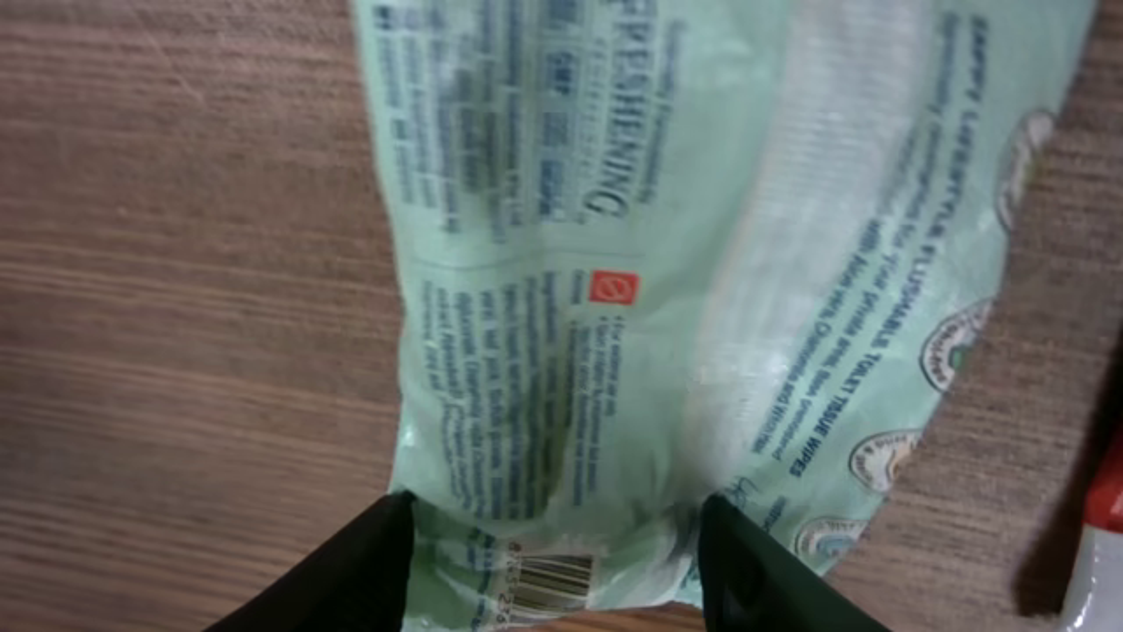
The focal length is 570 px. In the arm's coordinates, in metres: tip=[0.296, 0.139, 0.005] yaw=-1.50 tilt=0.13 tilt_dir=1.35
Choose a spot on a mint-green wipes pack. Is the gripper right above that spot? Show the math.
Mint-green wipes pack: pixel (704, 229)
Going straight down, the gripper lands at: (556, 516)
Gap right in the image ≈ 0.020 m
Gap up in the image ≈ 0.049 m
Image right, in the arm's axes = (cos(yaw), sin(yaw)) = (cos(-1.50), sin(-1.50)) = (0.071, -0.997)
Image up, in the arm's axes = (-sin(yaw), cos(yaw)) = (0.997, 0.071)
Move = gap right × image right + gap up × image up = 0.020 × (0.071, -0.997) + 0.049 × (0.997, 0.071) = (0.050, -0.016) m
Goal = tip + move = (0.296, 0.139) + (0.050, -0.016) = (0.346, 0.123) m
Length of the move = √(0.050² + (-0.016)²) = 0.052 m
Lined up (within 0.02 m)? 0.052 ≥ 0.02, so no
